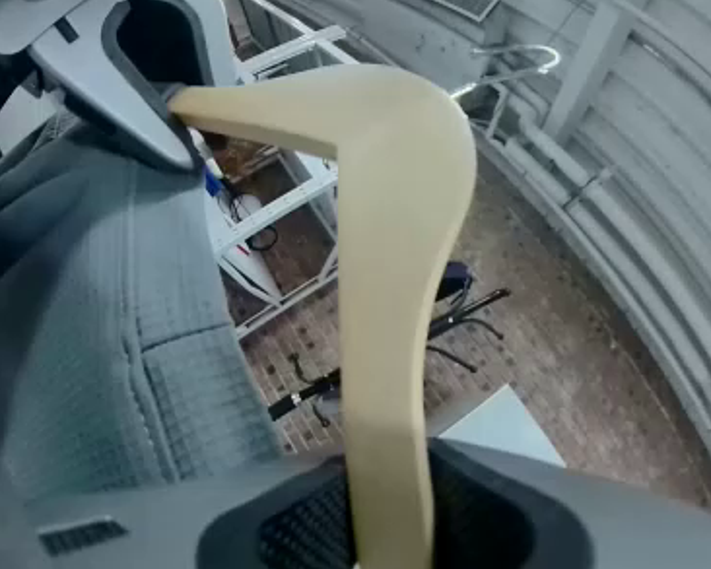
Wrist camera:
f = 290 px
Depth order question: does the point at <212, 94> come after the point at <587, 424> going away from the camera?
no
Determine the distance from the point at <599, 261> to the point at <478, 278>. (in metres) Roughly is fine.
0.64 meters
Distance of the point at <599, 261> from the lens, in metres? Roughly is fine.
1.18 meters
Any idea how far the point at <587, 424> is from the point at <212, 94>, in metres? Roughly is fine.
1.74 meters
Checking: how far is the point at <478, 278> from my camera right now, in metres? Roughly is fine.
1.42 meters
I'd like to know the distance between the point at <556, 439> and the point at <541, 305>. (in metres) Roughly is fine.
0.69 meters
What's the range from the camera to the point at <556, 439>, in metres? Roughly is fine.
1.10 meters
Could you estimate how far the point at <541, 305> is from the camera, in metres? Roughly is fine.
1.33 meters
